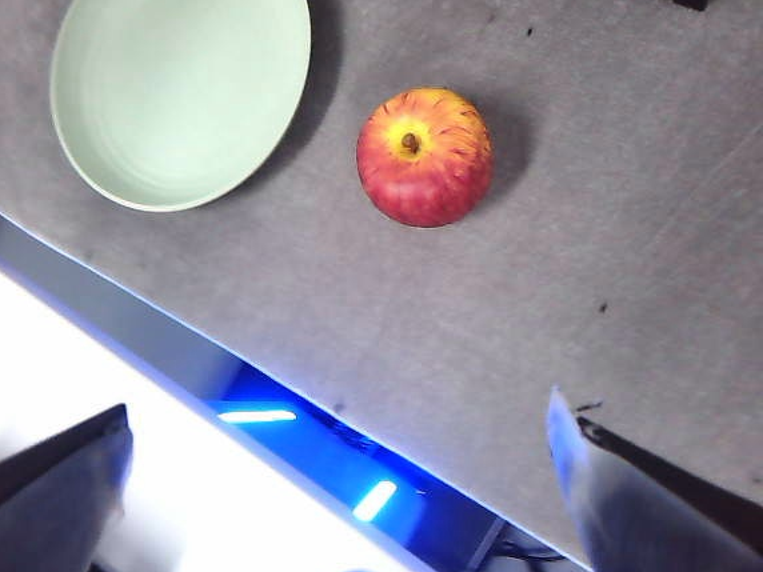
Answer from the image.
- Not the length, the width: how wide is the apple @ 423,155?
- 7.1 cm
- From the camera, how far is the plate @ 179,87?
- 42.0 cm
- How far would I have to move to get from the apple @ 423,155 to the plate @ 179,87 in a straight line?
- 20.8 cm
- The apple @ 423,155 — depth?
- 30.4 cm
